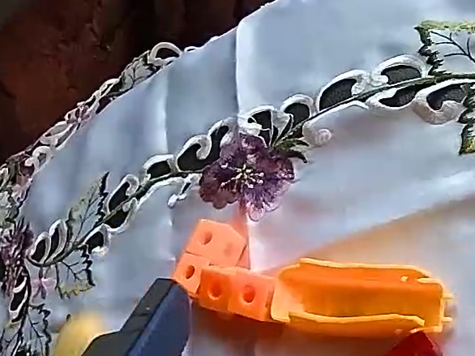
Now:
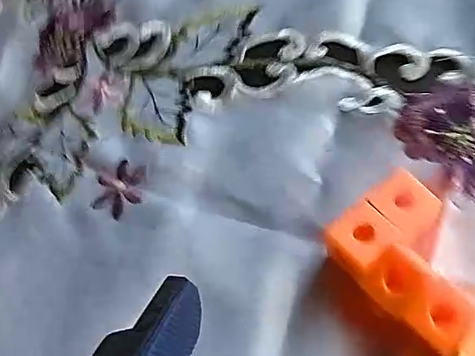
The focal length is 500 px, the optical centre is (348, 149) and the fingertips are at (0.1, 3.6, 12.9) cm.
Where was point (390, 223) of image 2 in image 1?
[200, 257]
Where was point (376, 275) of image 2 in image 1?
[203, 293]
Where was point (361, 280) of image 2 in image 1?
[200, 302]
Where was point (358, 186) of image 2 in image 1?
[184, 247]
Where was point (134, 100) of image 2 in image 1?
[61, 277]
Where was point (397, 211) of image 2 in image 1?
[204, 247]
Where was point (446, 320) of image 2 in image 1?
[252, 297]
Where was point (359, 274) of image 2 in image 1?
[197, 299]
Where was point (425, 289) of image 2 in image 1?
[233, 284]
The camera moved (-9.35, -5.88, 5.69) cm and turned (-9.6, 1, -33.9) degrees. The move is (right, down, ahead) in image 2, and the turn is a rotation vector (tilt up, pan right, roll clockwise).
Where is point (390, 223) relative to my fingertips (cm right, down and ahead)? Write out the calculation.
Same point in image 1: (200, 257)
Lens distortion: small
Without the rotation = (200, 257) rotated by (9.6, -1, 33.9) degrees = (181, 74)
Disparity in x = 181 - 390 = -209 px
Pixels from centre = 181 - 348 = -167 px
Depth = (focal length × move right - pixels from centre × move ahead) / disparity = (500 × (-9.35) - (-167) × 5.69) / (-209) = (-4675 - (-950.23)) / (-209) = -3724.77 / (-209) = 17.8 cm
Right of the camera = (x - centre x) × depth / focal length = (390 - 348) × 17.8 / 500 = 1.5 cm
Down from the camera = (y - centre y) × depth / focal length = (223 - 149) × 17.8 / 500 = 2.6 cm
From the fingertips = (right, down, depth) - fingertips = (1.5, 2.6, 17.8) - (0.1, 3.6, 12.9) = (1.4, -1.0, 4.9) cm
Is that point where the fingertips would close? no
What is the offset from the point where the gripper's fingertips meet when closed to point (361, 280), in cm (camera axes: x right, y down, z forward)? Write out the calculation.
Same point in image 1: (200, 302)
Lens distortion: too large to triangulate
Estimated depth ≈ 16.3 cm
Right of the camera = (x - centre x) × depth / focal length = (361 - 348) × 16.3 / 500 = 0.4 cm
Down from the camera = (y - centre y) × depth / focal length = (280 - 149) × 16.3 / 500 = 4.3 cm
From the fingertips = (right, down, depth) - fingertips = (0.4, 4.3, 16.3) - (0.1, 3.6, 12.9) = (0.3, 0.7, 3.4) cm
Is that point where the fingertips would close? no
